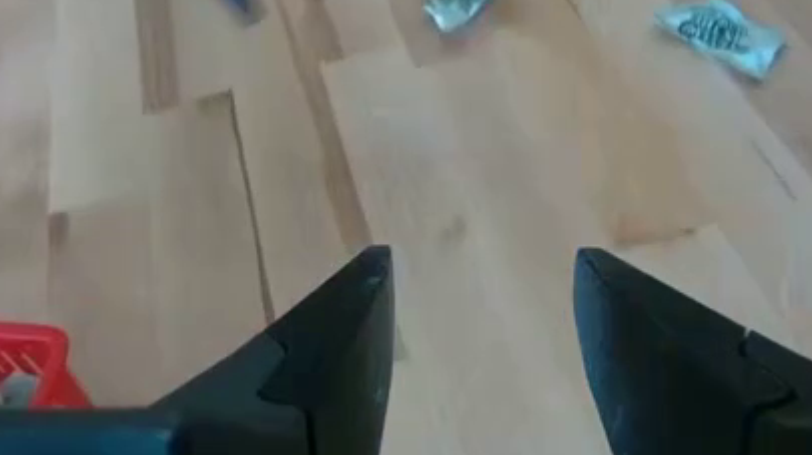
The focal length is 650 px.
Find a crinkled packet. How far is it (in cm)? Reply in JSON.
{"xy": [716, 29], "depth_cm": 30.5}
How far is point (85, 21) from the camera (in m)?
0.350
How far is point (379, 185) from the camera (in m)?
0.275
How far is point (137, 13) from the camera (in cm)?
35.2
